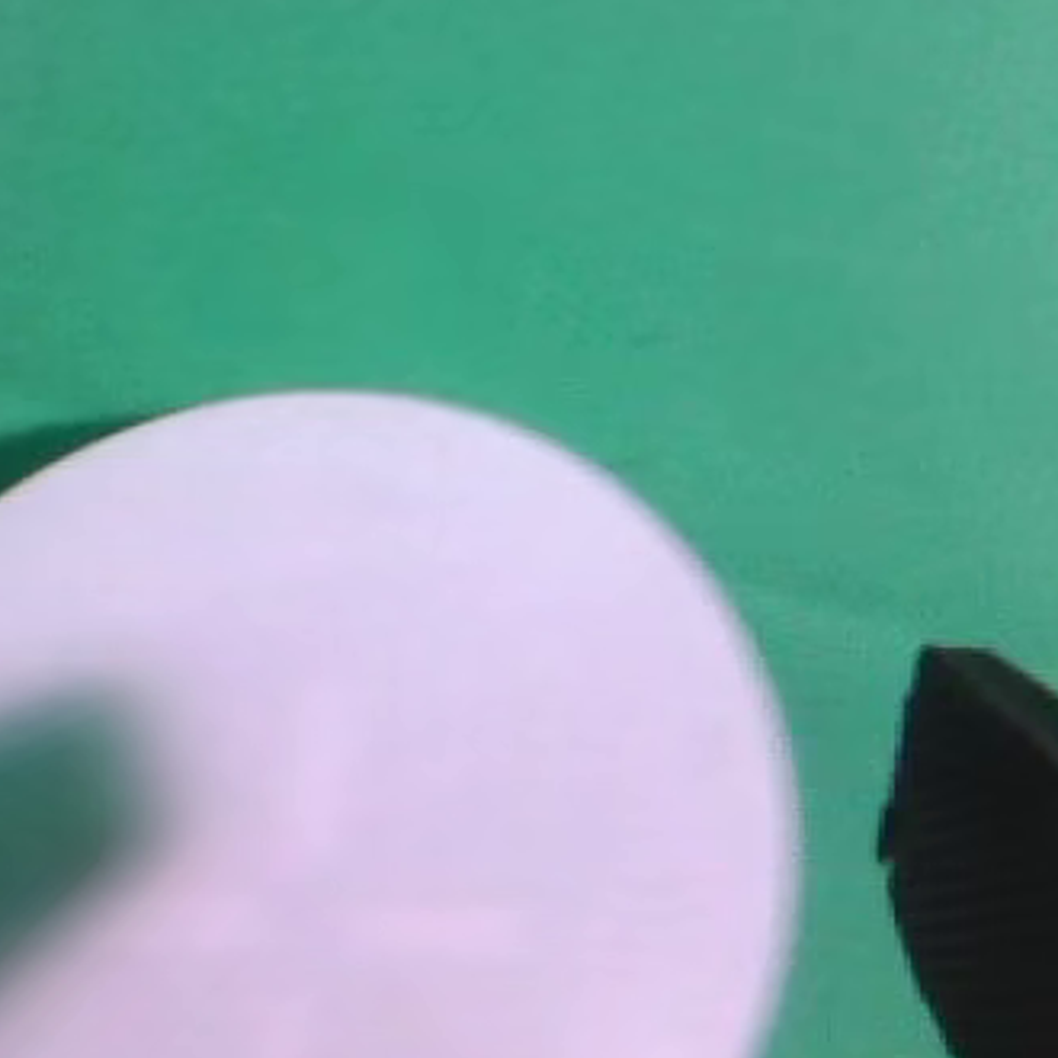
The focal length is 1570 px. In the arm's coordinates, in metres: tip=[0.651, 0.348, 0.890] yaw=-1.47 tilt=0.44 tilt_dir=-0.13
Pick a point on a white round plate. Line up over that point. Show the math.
White round plate: at (428, 719)
Spot straight below the gripper: (265, 647)
Error right in the image ≈ 0.020 m
Error up in the image ≈ -0.009 m
Image right, in the arm's axes = (cos(yaw), sin(yaw)) = (cos(-1.47), sin(-1.47)) = (0.101, -0.995)
Image up, in the arm's axes = (-sin(yaw), cos(yaw)) = (0.995, 0.101)
Move = error right × image right + error up × image up = 0.020 × (0.101, -0.995) + (-0.009) × (0.995, 0.101) = (-0.007, -0.021) m
Target = tip + move = (0.651, 0.348) + (-0.007, -0.021) = (0.644, 0.327) m
Length of the move = √((-0.007)² + (-0.021)²) = 0.022 m
Lined up already (within 0.02 m)? 0.022 ≥ 0.02, so no
